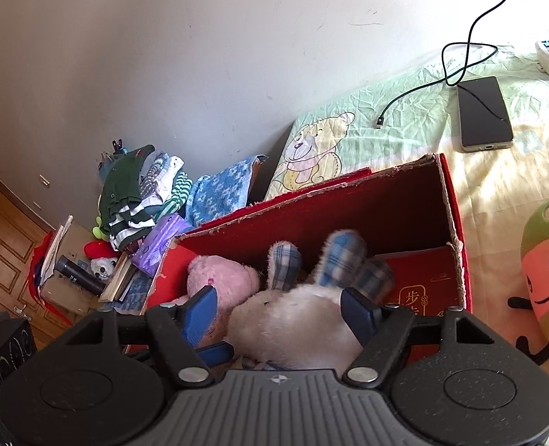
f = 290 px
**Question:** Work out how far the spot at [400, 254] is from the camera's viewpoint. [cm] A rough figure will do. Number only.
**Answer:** 23

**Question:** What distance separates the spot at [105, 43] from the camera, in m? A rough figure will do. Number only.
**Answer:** 0.57

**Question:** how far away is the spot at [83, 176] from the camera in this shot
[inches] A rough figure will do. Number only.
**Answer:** 44

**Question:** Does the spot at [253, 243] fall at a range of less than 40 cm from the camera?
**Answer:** Yes

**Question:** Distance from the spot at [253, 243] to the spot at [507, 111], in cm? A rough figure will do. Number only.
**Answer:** 37

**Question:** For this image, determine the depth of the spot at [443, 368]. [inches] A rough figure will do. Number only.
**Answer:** 2

